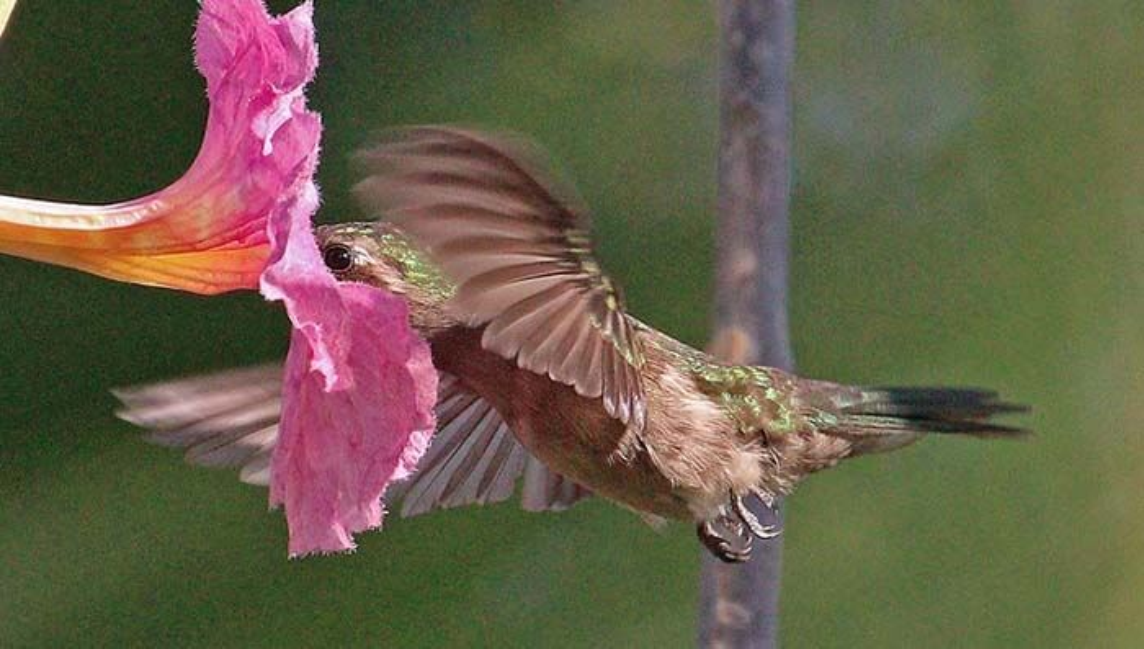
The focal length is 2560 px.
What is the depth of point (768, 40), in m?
0.248
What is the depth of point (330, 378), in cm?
18.6
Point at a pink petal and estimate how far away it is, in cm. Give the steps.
Location: (340, 391)
Edges: (311, 185), (353, 545)
Span in the image = √((353 - 311)² + (545 - 185)²) = 362 px
True span ≈ 2.7 cm
Distance from the camera = focal length · true span / span in the image = 2560 · 2.7 / 362 = 19.1 cm
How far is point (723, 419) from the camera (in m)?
0.260
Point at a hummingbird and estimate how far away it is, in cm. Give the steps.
Location: (554, 362)
Edges: (123, 394), (1018, 434)
Span in the image = √((1018 - 123)² + (434 - 394)²) = 896 px
True span ≈ 8.4 cm
Distance from the camera = focal length · true span / span in the image = 2560 · 8.4 / 896 = 24.0 cm
